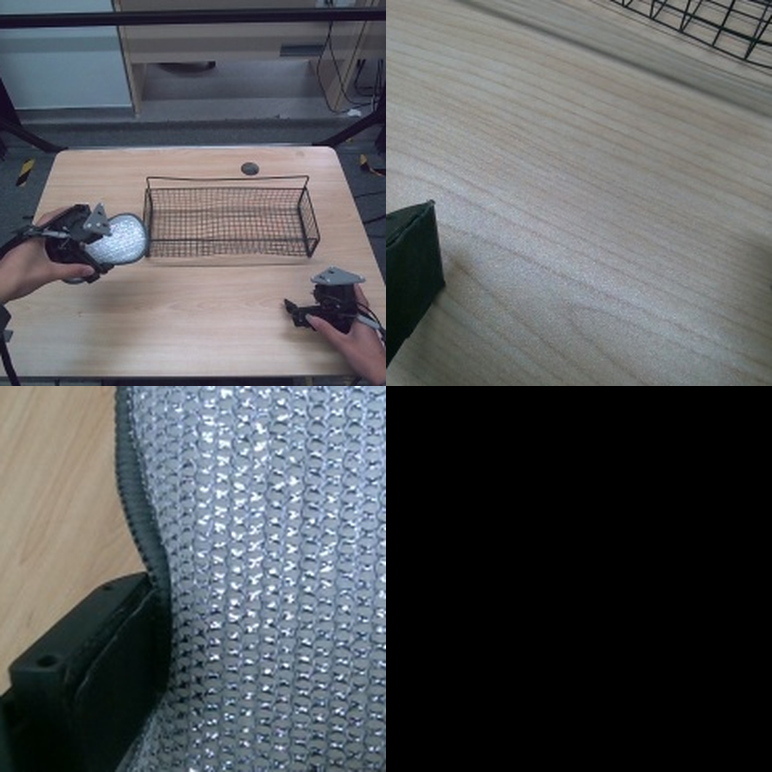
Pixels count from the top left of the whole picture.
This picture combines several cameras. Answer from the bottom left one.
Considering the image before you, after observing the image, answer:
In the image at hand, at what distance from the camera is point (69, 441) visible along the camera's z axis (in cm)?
32.9

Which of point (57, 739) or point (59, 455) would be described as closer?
point (57, 739)

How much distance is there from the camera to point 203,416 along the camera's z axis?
7.7 cm

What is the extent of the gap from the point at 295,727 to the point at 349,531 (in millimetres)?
35

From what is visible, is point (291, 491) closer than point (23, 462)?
Yes

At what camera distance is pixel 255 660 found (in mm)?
78

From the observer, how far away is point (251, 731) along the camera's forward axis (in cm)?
7.9

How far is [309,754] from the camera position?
3.03 inches

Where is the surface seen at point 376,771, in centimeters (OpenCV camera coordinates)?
(3.2, 3.4, 7.4)

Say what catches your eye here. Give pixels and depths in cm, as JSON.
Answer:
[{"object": "pouch", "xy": [359, 570], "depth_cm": 7.2}]

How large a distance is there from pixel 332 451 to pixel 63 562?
0.27 metres

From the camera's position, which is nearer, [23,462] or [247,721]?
[247,721]

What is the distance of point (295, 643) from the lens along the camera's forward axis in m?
0.08

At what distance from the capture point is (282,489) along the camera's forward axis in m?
0.07

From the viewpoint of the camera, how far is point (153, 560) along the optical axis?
8.6 cm

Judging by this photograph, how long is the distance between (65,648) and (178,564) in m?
0.02

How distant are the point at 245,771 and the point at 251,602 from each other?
0.098 feet

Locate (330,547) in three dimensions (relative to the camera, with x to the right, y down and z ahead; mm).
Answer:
(23, -5, 73)
